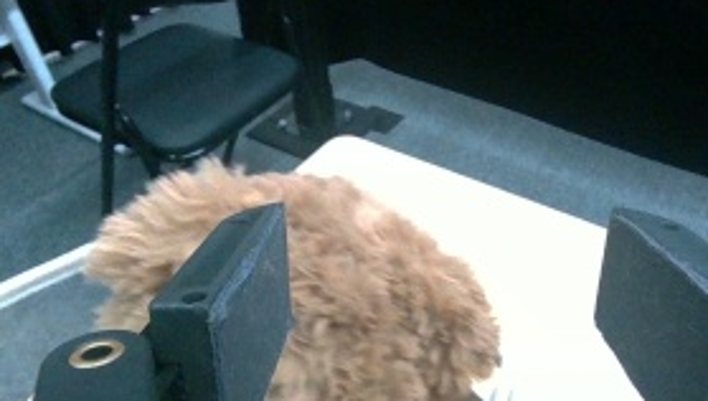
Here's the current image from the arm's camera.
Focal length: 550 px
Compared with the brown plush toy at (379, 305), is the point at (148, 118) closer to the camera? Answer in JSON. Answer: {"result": false}
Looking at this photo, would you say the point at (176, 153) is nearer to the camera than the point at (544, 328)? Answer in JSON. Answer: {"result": false}
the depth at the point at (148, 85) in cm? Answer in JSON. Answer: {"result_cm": 106.4}
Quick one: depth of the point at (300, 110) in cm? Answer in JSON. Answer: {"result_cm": 155.9}
